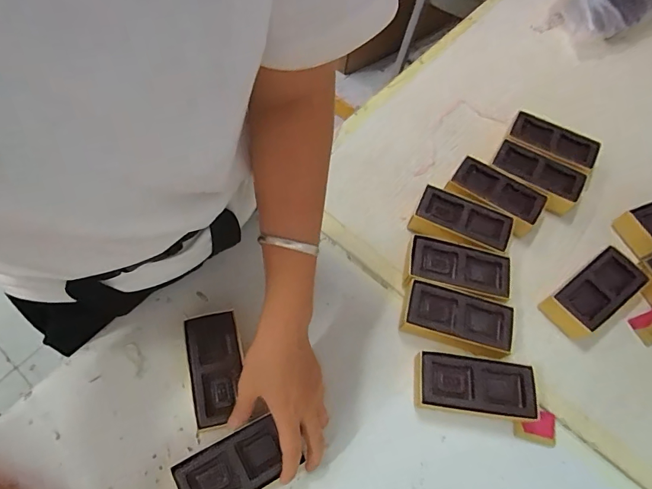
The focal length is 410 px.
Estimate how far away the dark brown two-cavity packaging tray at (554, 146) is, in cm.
56.8
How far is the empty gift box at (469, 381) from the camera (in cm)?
42.6
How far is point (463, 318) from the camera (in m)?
0.438
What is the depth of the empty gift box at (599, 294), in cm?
47.5
